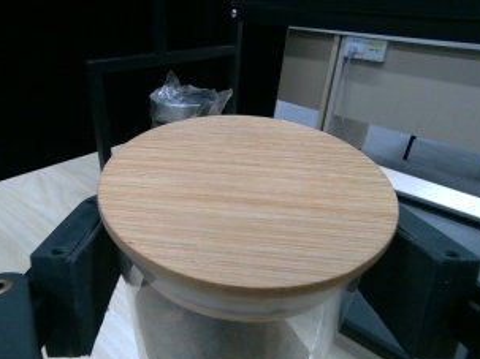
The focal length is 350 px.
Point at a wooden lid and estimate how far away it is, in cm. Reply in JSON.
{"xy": [251, 207], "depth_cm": 6.9}
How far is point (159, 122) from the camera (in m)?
0.277
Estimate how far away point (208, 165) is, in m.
0.084
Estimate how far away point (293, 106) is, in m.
2.773
